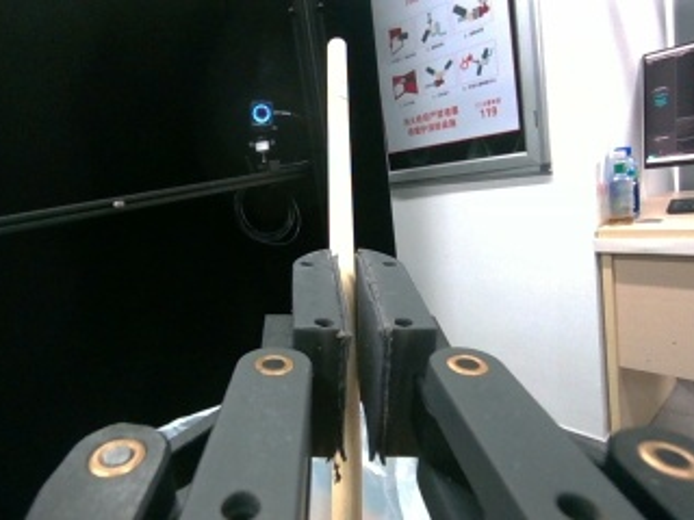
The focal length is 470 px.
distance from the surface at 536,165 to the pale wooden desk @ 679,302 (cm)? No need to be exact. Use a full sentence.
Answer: Taking depth into account, the surface at 536,165 and the pale wooden desk @ 679,302 are 51 cm apart.
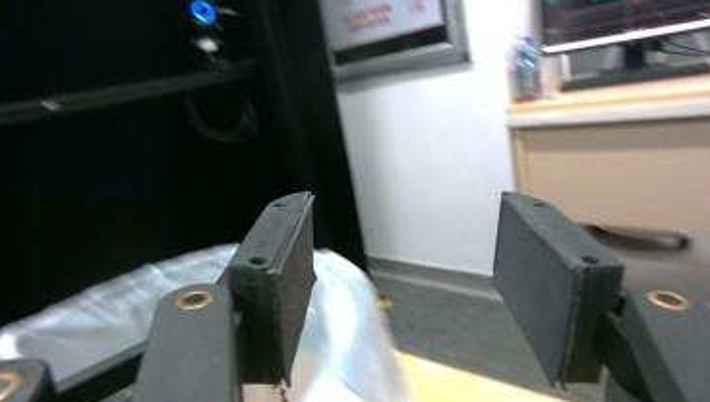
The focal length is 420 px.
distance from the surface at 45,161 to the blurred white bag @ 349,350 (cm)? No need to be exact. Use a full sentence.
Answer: Taking depth into account, the surface at 45,161 and the blurred white bag @ 349,350 are 121 cm apart.
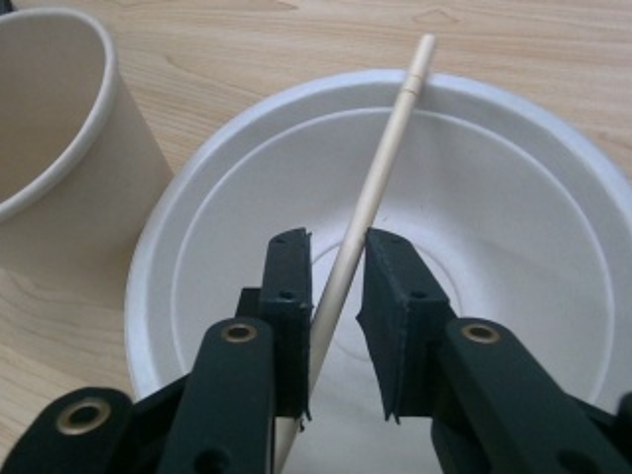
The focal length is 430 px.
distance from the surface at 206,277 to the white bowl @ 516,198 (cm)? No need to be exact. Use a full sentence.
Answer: Taking depth into account, the surface at 206,277 and the white bowl @ 516,198 are 10 cm apart.
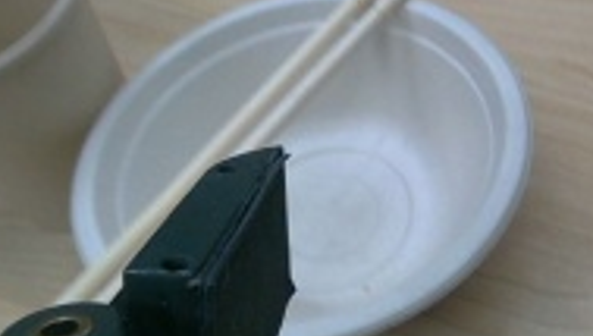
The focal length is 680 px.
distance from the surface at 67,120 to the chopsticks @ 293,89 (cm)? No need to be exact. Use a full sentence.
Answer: Taking depth into account, the surface at 67,120 and the chopsticks @ 293,89 are 7 cm apart.
